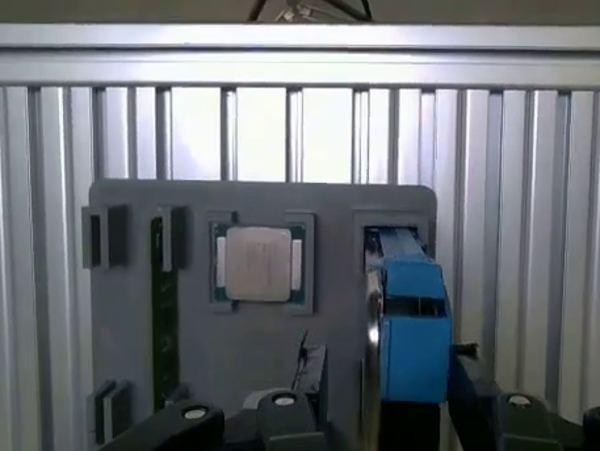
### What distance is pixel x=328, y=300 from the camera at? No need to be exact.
31 cm

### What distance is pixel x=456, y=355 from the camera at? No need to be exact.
15 cm

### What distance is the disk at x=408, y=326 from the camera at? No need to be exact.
15 cm

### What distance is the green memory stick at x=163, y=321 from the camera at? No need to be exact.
30 cm

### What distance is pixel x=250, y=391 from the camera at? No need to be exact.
32 cm

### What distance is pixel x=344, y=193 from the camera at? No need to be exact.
30 cm

